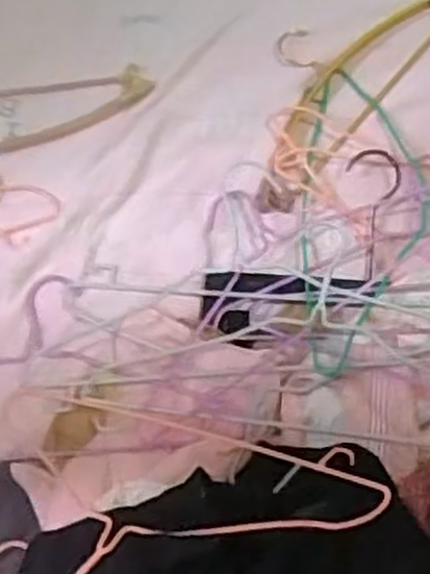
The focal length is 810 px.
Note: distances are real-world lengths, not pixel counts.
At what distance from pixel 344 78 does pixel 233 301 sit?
0.964 ft

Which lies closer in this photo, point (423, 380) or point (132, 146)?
point (423, 380)

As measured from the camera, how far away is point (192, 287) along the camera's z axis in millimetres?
857

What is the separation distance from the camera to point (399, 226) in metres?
0.84

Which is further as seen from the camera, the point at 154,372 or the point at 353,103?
the point at 353,103

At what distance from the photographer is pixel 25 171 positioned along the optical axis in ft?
3.05

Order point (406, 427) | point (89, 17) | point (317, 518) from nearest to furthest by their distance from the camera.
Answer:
point (317, 518) < point (406, 427) < point (89, 17)

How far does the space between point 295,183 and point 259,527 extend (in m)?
0.37

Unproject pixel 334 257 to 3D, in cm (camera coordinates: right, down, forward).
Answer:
(12.7, -3.1, 85.0)

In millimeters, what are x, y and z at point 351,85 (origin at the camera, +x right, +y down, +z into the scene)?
(156, -231, 911)

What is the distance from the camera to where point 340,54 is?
0.92 metres

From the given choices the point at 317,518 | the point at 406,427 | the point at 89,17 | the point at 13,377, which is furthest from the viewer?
the point at 89,17

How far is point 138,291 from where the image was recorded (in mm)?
861

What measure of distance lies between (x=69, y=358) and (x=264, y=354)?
19.7 centimetres

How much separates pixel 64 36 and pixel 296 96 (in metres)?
0.28

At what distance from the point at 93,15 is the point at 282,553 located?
648 millimetres

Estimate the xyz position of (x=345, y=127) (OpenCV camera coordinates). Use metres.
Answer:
(0.146, -0.179, 0.894)

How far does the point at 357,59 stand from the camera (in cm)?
91.8

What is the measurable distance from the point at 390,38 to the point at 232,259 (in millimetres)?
326

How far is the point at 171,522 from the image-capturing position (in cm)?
67.2

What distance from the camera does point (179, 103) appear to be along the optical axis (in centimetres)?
92.6

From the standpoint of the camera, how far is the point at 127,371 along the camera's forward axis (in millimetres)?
821
